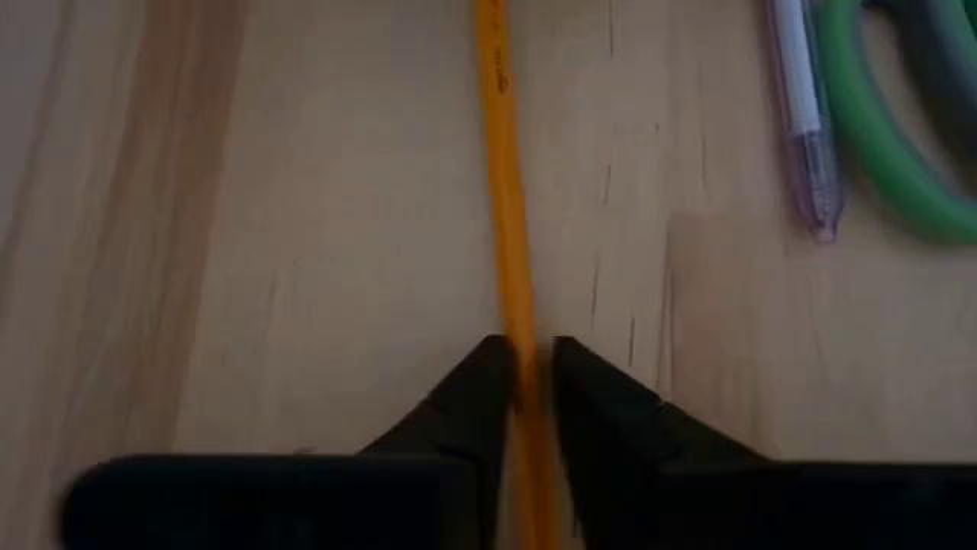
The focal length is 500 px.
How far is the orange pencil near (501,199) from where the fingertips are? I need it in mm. 38 millimeters
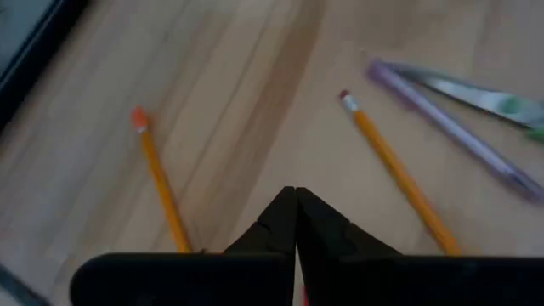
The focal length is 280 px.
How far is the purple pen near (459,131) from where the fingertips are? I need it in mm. 141 millimeters
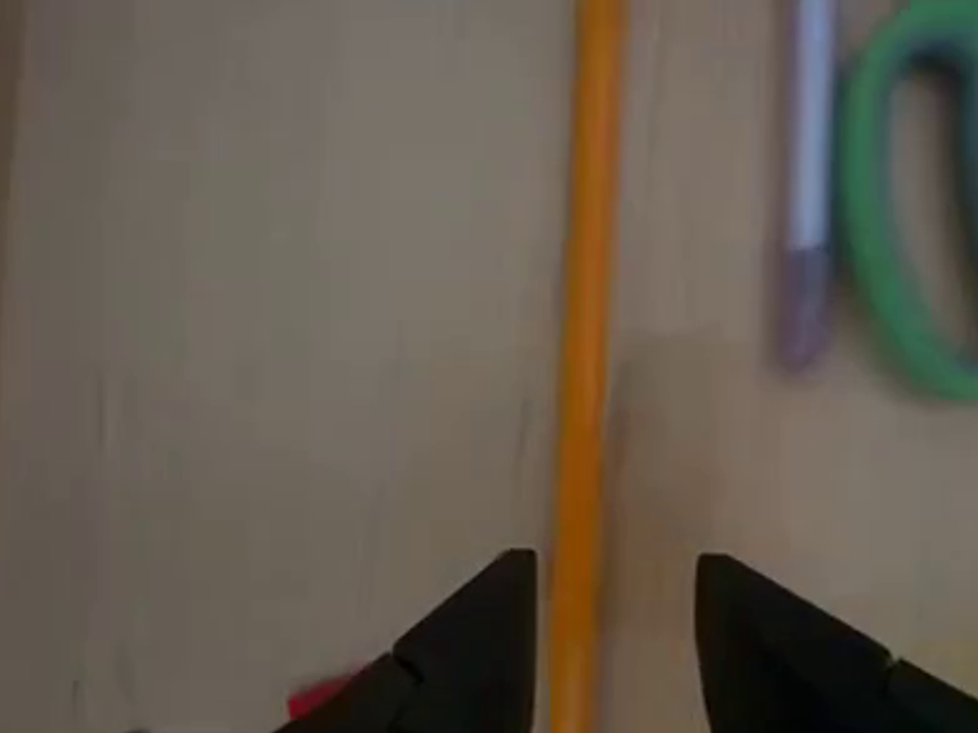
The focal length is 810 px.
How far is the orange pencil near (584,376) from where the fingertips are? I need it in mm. 56 millimeters
